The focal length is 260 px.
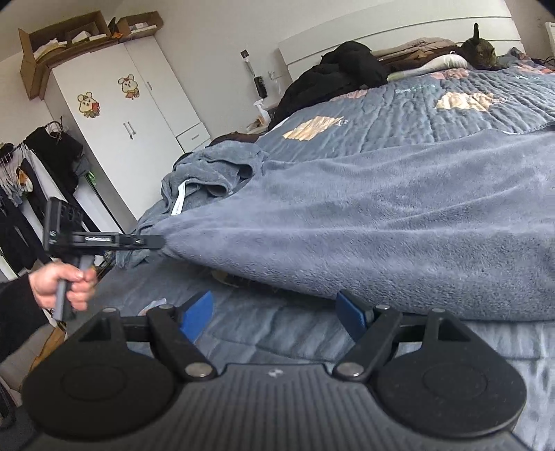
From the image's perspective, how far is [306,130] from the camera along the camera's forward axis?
2.725 feet

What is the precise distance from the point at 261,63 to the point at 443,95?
5.069 ft

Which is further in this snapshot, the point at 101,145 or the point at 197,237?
the point at 101,145

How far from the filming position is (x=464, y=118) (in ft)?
1.412

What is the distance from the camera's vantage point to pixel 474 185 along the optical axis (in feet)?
0.750

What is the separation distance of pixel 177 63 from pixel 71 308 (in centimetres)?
251.0

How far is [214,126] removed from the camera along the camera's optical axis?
7.573ft

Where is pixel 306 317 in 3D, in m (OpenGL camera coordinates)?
(0.028, -0.077, -0.227)

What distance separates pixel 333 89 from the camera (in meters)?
1.190

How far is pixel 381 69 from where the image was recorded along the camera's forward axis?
1018 millimetres

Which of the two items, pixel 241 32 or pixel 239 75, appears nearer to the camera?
pixel 241 32

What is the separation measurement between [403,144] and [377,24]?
1333 millimetres

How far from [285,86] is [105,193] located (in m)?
1.665

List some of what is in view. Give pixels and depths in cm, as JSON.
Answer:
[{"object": "towel", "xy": [382, 215], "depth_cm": 26.6}, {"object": "bed quilt", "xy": [416, 114], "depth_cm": 56.3}, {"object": "wardrobe", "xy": [132, 104], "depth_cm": 171.7}]

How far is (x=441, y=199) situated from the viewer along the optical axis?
0.238m

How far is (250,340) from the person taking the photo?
23.0cm

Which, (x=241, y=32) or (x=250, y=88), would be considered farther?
(x=250, y=88)

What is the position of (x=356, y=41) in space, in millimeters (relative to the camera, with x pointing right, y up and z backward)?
(509, 1207, -1229)
